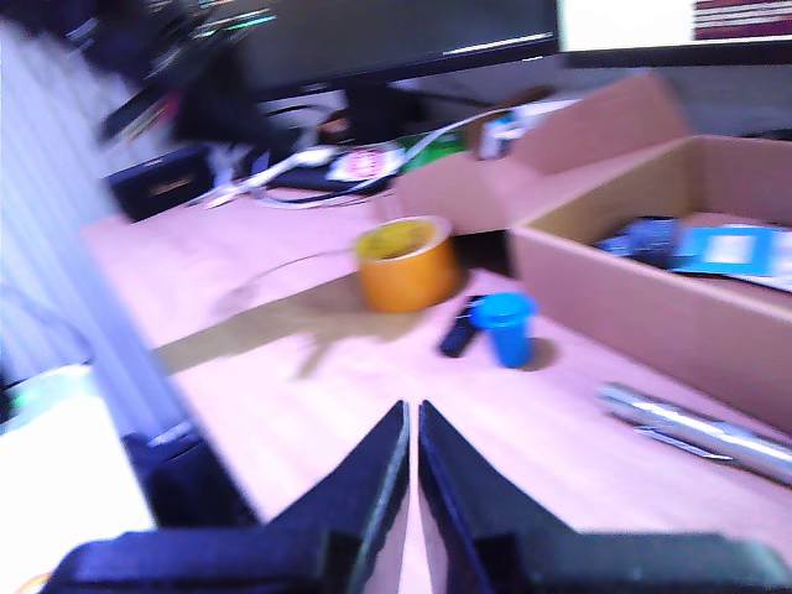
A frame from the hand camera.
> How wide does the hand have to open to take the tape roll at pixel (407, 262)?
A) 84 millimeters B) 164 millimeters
A
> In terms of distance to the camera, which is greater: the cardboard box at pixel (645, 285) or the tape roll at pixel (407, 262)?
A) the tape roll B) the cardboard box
A
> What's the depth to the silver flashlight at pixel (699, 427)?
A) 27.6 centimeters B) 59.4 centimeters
A
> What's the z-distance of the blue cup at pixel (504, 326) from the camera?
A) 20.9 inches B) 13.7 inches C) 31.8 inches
B
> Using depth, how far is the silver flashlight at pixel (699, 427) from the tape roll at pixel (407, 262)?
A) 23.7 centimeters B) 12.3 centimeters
A
